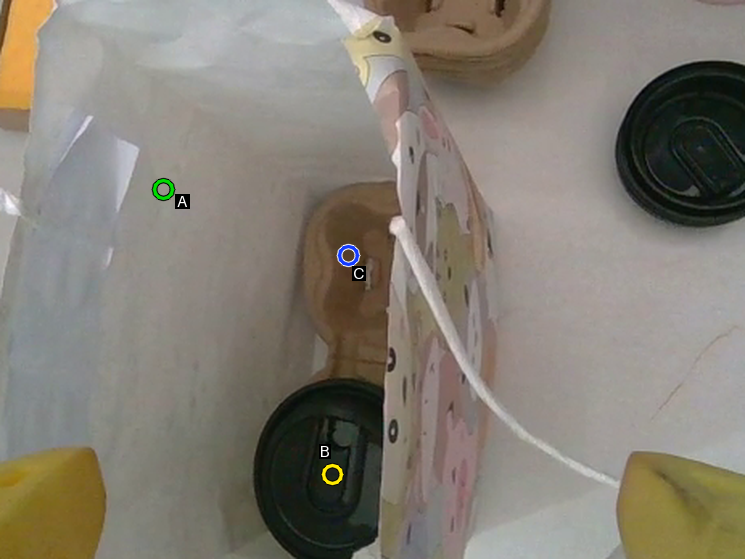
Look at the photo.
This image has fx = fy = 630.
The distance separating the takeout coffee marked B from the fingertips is 21.3cm.
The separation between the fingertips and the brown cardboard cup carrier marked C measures 31.8cm.
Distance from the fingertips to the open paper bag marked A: 19.3cm.
